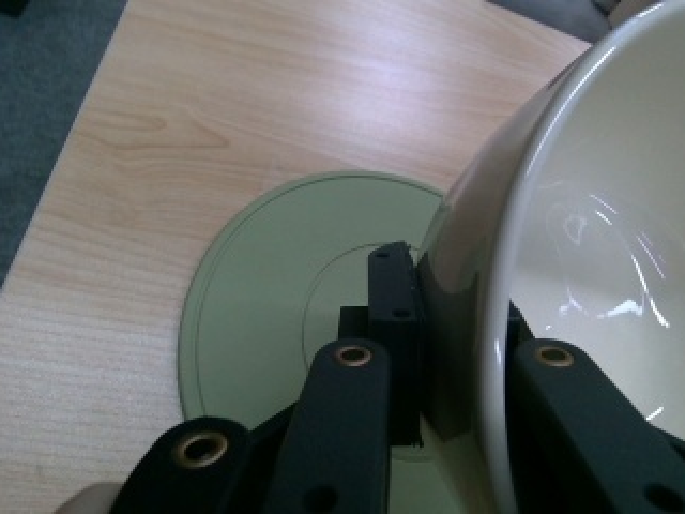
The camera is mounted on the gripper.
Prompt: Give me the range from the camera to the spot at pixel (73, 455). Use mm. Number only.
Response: 133

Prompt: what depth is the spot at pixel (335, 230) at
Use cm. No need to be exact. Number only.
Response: 19

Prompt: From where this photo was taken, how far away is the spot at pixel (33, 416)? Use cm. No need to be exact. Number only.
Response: 13

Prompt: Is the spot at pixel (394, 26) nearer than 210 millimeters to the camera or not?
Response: no

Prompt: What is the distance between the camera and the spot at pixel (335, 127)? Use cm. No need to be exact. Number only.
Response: 22

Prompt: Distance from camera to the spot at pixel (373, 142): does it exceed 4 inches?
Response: yes

